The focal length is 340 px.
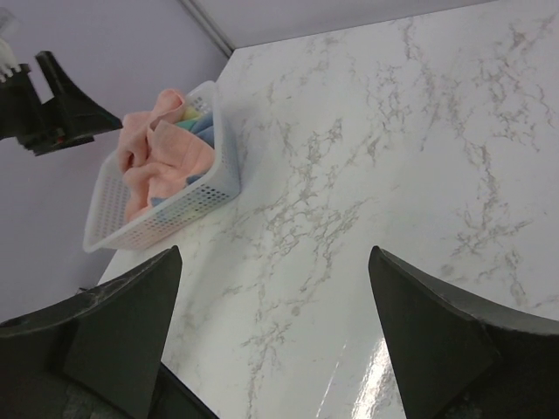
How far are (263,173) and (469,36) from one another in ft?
1.257

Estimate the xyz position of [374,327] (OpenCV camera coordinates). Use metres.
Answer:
(0.110, 0.135, 0.390)

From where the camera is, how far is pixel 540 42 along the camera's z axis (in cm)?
43.6

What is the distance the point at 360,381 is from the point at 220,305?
0.797 ft

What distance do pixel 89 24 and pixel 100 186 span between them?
0.337 metres

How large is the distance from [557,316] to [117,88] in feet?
2.822

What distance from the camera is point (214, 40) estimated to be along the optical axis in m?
0.913

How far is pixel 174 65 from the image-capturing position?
0.858 metres

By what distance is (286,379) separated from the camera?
1.378 ft

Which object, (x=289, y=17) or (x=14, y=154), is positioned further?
(x=289, y=17)

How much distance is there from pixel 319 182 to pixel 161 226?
30.5cm

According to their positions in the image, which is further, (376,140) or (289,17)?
(289,17)

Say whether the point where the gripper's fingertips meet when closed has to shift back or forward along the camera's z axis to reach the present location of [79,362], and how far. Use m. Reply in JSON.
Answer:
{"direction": "back", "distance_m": 0.074}

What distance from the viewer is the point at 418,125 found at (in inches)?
18.92

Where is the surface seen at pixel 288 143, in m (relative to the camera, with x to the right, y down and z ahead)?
(0.019, -0.120, 0.615)

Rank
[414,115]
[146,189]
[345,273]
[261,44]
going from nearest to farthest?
[345,273] → [414,115] → [146,189] → [261,44]

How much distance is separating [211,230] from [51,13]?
0.527m

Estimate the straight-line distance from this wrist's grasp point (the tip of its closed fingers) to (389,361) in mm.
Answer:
286

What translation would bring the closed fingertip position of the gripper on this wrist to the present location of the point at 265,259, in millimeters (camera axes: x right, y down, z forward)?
(-18, 55, 375)

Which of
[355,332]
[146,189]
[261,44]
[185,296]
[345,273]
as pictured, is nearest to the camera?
[355,332]

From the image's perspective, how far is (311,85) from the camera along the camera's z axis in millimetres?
655

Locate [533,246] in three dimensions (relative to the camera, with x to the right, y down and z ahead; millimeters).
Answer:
(257, 37, 340)

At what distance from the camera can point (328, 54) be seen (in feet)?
2.199

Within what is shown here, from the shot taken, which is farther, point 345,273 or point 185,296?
point 185,296

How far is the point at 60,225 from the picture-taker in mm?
742

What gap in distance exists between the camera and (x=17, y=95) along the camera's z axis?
0.384 m

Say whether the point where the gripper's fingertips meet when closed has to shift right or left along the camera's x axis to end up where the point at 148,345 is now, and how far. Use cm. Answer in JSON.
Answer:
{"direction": "left", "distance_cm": 4.1}
